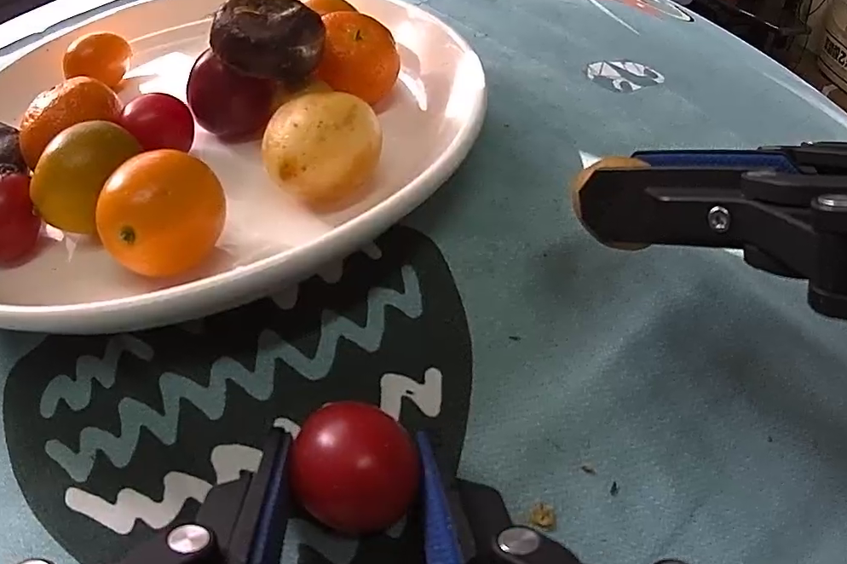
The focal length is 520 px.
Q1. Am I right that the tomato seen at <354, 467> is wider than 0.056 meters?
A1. No.

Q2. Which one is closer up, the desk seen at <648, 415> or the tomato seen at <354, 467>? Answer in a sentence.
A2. In the depth comparison of the desk seen at <648, 415> and the tomato seen at <354, 467>, the closer one is the tomato.

